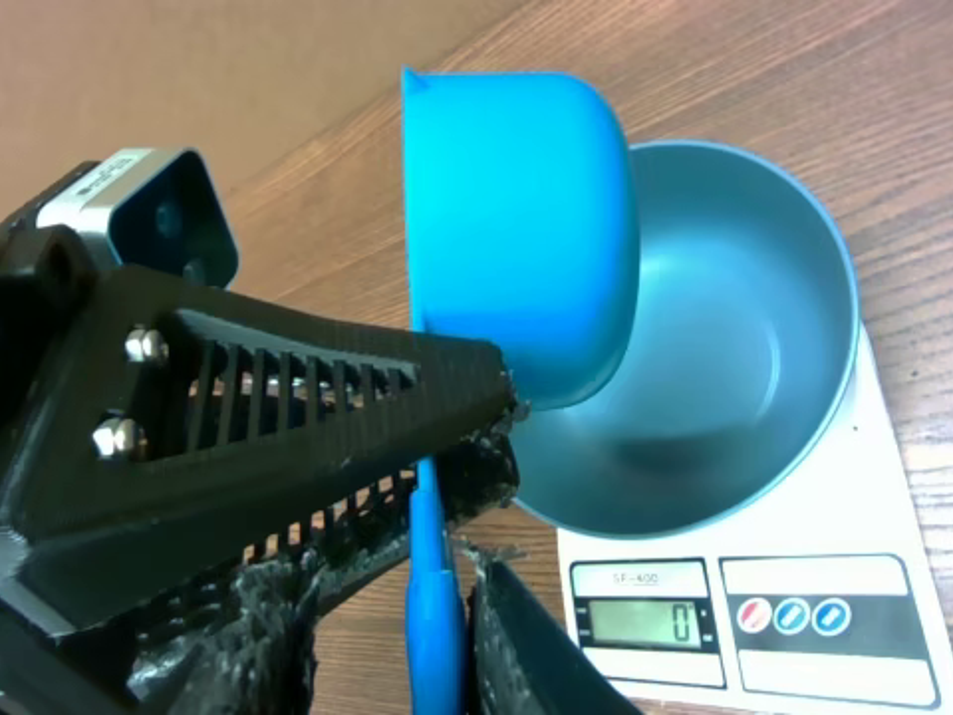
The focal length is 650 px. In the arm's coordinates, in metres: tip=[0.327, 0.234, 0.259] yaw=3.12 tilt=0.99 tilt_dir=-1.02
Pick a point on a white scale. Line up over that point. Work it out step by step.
White scale: at (769, 614)
Where the gripper would land: (772, 592)
Error right in the picture ≈ -0.003 m
Error up in the picture ≈ -0.008 m
Picture right, in the arm's axes = (cos(yaw), sin(yaw)) = (cos(3.12), sin(3.12)) = (-1.000, 0.022)
Picture up, in the arm's axes = (-sin(yaw), cos(yaw)) = (-0.022, -1.000)
Move = error right × picture right + error up × picture up = -0.003 × (-1.000, 0.022) + (-0.008) × (-0.022, -1.000) = (0.003, 0.008) m
Target = tip + move = (0.327, 0.234) + (0.003, 0.008) = (0.330, 0.242) m
Distance to move = √(0.003² + 0.008²) = 0.009 m
Already lined up (within 0.02 m)? 0.009 < 0.02, so yes
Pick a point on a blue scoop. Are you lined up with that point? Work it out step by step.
Blue scoop: at (521, 225)
Where the gripper would land: (772, 592)
Error right in the picture ≈ 0.016 m, after correcting for the viewing angle (in raw pixels, the point is left of the landing spot)
Error up in the picture ≈ 0.064 m
Picture right, in the arm's axes = (cos(yaw), sin(yaw)) = (cos(3.12), sin(3.12)) = (-1.000, 0.022)
Picture up, in the arm's axes = (-sin(yaw), cos(yaw)) = (-0.022, -1.000)
Move = error right × picture right + error up × picture up = 0.016 × (-1.000, 0.022) + 0.064 × (-0.022, -1.000) = (-0.017, -0.064) m
Target = tip + move = (0.327, 0.234) + (-0.017, -0.064) = (0.310, 0.170) m
Distance to move = √((-0.017)² + (-0.064)²) = 0.066 m
Lined up (within 0.02 m)? 0.066 ≥ 0.02, so no
